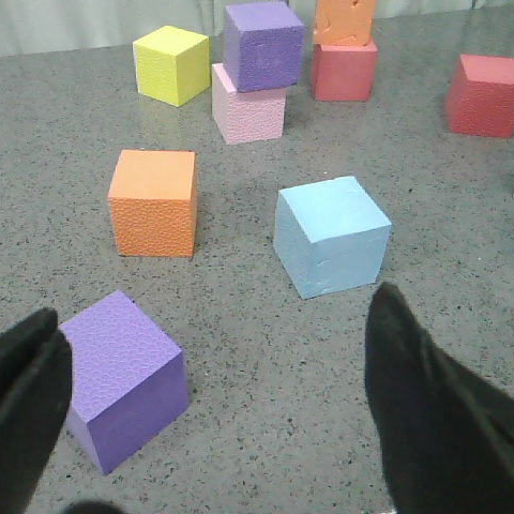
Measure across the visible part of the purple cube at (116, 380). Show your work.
True span ≈ 8.2 cm
Edge pixels: (68, 321), (159, 432)
Span in pixels = sqrt((159 - 68)^2 + (432 - 321)^2) = 144 px
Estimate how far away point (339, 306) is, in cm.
38.0
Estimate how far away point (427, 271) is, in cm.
40.6
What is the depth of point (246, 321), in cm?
36.9
